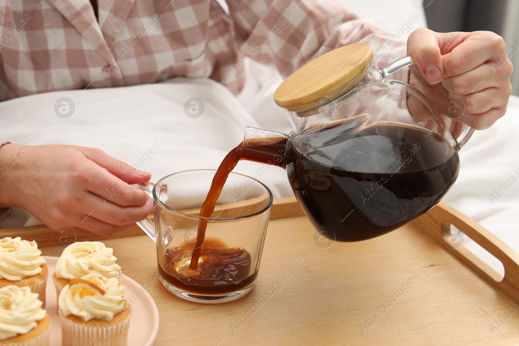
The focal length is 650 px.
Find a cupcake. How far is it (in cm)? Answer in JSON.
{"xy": [84, 263], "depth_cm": 50.7}
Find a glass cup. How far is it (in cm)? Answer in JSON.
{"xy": [220, 234], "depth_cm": 53.3}
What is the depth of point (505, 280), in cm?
58.0
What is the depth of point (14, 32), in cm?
71.4
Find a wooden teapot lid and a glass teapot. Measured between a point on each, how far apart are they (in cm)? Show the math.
Wooden teapot lid: at (324, 75), depth ≈ 48.2 cm
Glass teapot: at (358, 146), depth ≈ 48.6 cm
Difference across the image ≈ 5.8 cm
Depth difference = 48.6 − 48.2 = 0.4 cm
Straight-line distance = √(difference across the image² + depth difference²) = √(5.8² + 0.4²) = 5.8 cm
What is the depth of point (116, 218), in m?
0.565
